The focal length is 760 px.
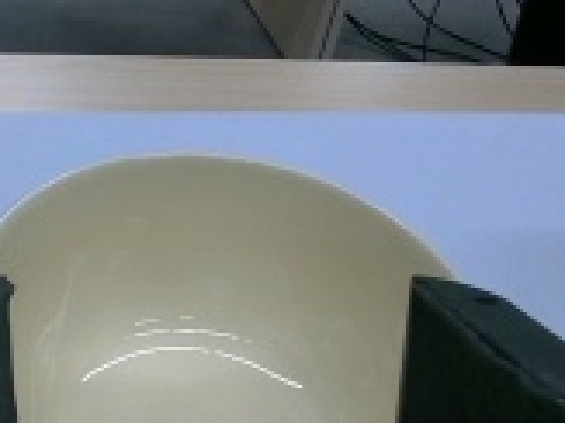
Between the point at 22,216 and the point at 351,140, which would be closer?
the point at 22,216

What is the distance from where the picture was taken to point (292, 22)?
1.96m

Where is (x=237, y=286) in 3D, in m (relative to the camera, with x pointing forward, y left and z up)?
(0.229, 0.014, -0.023)

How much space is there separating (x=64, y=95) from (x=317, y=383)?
243 millimetres

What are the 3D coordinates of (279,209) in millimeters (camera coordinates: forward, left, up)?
(222, 2, 0)

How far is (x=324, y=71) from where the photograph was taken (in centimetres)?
48.5

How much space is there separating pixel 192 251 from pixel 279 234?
2.6cm

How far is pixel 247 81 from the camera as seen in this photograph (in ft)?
1.48

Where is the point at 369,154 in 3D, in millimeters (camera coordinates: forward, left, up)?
(376, -40, 27)

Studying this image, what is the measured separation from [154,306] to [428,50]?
2.08 meters

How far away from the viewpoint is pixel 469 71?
0.53 m

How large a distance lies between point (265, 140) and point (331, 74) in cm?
13.1

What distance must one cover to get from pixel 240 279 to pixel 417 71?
31.9 centimetres

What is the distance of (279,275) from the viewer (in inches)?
8.96

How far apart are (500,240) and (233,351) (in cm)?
15.9

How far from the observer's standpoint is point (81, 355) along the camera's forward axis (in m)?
0.20

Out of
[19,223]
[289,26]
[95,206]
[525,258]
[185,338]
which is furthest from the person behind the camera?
[289,26]

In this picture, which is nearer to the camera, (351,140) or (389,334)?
(389,334)

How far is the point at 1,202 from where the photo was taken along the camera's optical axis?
286mm

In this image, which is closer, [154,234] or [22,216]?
[22,216]

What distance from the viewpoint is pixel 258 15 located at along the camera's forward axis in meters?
2.17

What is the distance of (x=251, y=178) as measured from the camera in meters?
0.22

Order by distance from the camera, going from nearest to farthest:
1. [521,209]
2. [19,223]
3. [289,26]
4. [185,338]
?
[19,223]
[185,338]
[521,209]
[289,26]
